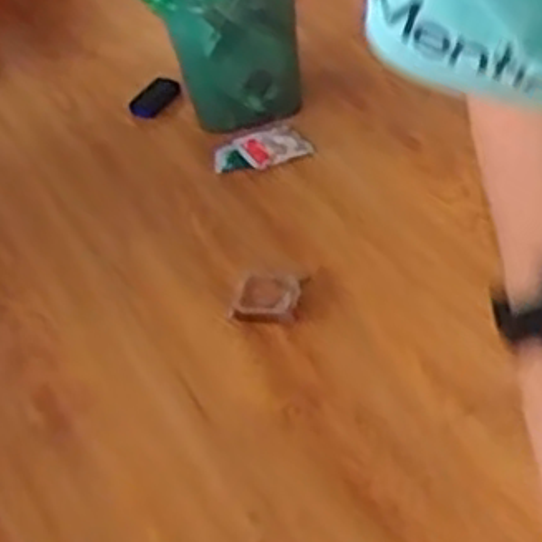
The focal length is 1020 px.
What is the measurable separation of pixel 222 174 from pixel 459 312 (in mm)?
568

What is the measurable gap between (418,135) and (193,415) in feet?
2.160

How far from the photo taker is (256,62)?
1.825 metres

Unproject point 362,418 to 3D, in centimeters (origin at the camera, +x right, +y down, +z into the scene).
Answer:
(12.2, 19.4, 135.9)

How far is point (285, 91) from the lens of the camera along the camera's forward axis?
1890 mm

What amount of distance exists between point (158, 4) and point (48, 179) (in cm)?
38.2

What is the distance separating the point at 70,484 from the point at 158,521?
0.471 feet

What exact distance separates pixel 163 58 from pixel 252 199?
72.3 centimetres

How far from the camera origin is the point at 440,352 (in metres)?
1.400

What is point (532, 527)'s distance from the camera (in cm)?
116.8

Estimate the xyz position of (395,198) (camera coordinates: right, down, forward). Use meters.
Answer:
(0.205, -0.120, 1.662)

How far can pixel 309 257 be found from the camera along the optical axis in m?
1.590

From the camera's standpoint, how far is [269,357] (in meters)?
1.482

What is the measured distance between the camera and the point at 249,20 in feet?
5.797

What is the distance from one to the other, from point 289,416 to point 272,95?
725 mm

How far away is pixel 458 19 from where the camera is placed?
34.5 centimetres

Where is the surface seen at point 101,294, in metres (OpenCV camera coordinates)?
(-0.255, 0.033, 1.621)

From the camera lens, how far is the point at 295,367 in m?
1.453
